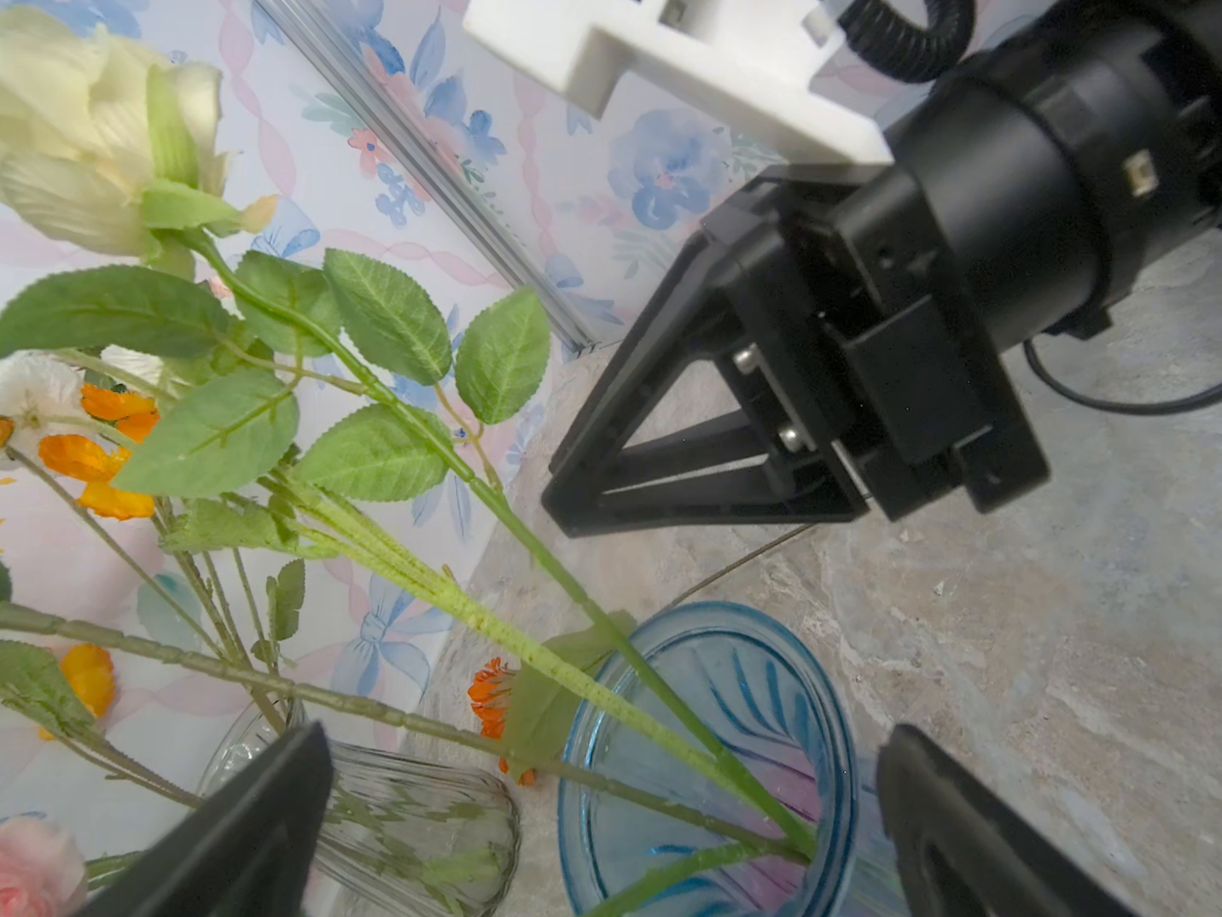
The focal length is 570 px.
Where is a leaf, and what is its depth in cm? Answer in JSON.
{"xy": [224, 433], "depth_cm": 18.8}
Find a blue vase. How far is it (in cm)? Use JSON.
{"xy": [736, 664], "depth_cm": 19.8}
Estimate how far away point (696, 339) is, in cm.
13.1
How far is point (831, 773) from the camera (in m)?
0.153
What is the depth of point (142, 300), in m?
0.171
